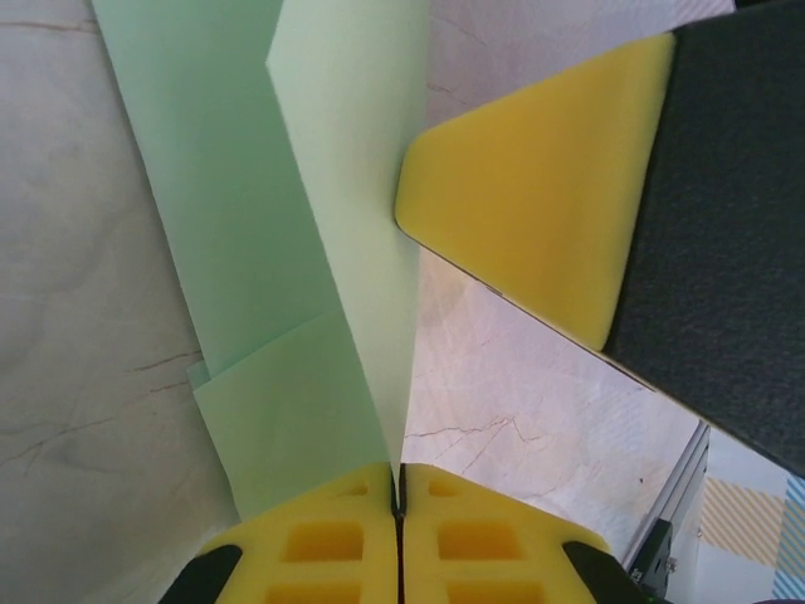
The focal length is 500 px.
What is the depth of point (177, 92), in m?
0.072
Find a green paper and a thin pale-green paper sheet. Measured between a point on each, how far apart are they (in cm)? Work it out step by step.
Green paper: pixel (289, 433), depth ~ 9.3 cm
Thin pale-green paper sheet: pixel (286, 242), depth ~ 8.7 cm
Difference in the image plane ~ 3.5 cm
Depth difference = 9.3 - 8.7 = 0.6 cm
Straight-line distance = sqrt(difference in the image plane**2 + depth difference**2) = sqrt(3.5**2 + 0.6**2) = 3.6 cm
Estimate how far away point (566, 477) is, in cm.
22.6
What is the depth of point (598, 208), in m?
0.055
